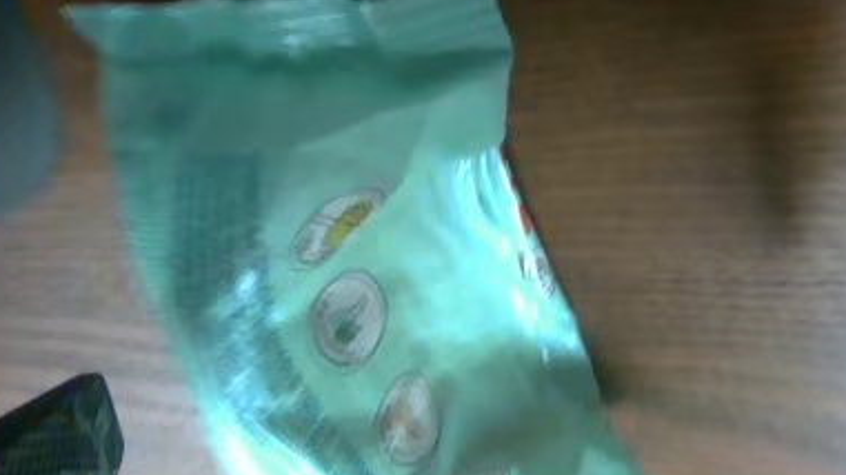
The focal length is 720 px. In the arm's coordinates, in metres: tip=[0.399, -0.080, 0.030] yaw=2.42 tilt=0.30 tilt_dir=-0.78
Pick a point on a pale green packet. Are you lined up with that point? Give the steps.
Pale green packet: at (405, 369)
Spot straight below the gripper: (545, 295)
Error right in the picture ≈ -0.016 m
Error up in the picture ≈ -0.002 m
Picture right, in the arm's axes = (cos(yaw), sin(yaw)) = (cos(2.42), sin(2.42)) = (-0.751, 0.661)
Picture up, in the arm's axes = (-sin(yaw), cos(yaw)) = (-0.661, -0.751)
Move = error right × picture right + error up × picture up = -0.016 × (-0.751, 0.661) + (-0.002) × (-0.661, -0.751) = (0.013, -0.009) m
Target = tip + move = (0.399, -0.080) + (0.013, -0.009) = (0.412, -0.089) m
Length of the move = √(0.013² + (-0.009)²) = 0.016 m
Lined up (within 0.02 m)? 0.016 < 0.02, so yes
